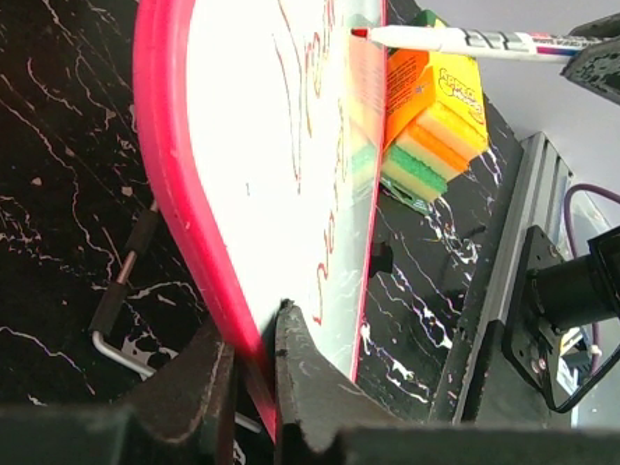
Without moving the marker located at (541, 48), would the gripper need to be moved left to get in line with it?
=> No.
Does the whiteboard located at (259, 94) have to move farther from or closer to the camera to get to the marker located at (541, 48)?
=> Farther.
The marker located at (541, 48) is fixed in place; which horizontal direction should the whiteboard located at (259, 94) be shifted to reach it?
=> Right.
